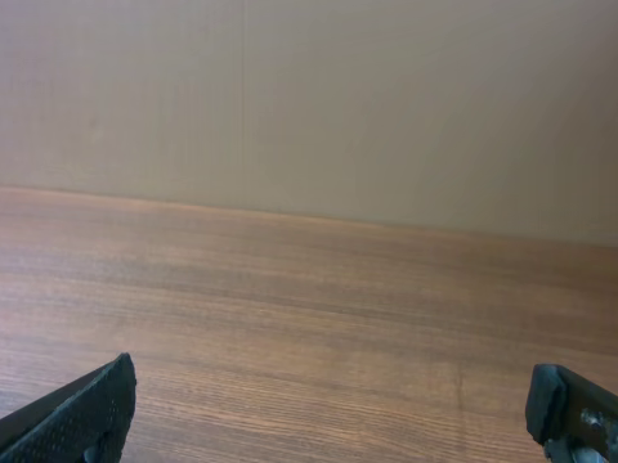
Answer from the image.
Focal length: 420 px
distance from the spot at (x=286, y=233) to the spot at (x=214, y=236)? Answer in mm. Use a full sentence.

The direct distance between the spot at (x=286, y=233) and the spot at (x=214, y=236) works out to 97 millimeters.

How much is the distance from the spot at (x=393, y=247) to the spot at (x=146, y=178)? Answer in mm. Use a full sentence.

distance from the spot at (x=393, y=247) to the spot at (x=146, y=178) is roughly 404 millimeters

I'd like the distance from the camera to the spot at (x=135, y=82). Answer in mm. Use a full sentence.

The camera sees the spot at (x=135, y=82) at a depth of 617 millimeters.

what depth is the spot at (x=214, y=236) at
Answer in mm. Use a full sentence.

The camera sees the spot at (x=214, y=236) at a depth of 578 millimeters.

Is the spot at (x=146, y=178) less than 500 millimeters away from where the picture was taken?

no

